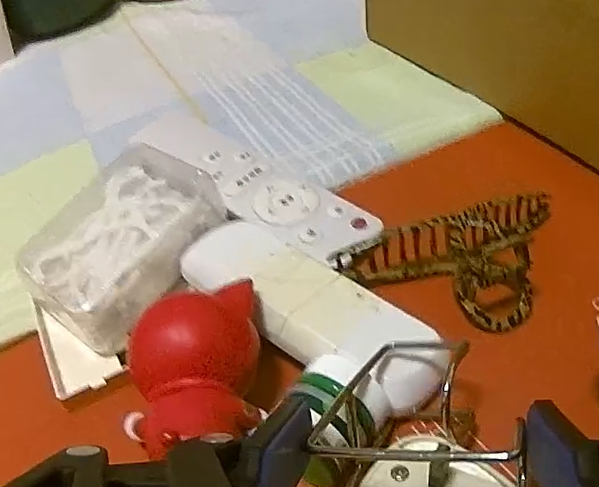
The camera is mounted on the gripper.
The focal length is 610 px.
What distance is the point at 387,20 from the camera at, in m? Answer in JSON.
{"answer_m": 0.396}
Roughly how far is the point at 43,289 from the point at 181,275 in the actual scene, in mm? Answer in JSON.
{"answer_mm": 58}
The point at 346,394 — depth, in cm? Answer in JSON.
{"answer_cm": 18.0}
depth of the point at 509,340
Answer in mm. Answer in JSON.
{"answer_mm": 222}
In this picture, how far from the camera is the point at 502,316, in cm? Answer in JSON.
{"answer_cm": 23.0}
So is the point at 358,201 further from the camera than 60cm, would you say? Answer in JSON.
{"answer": false}
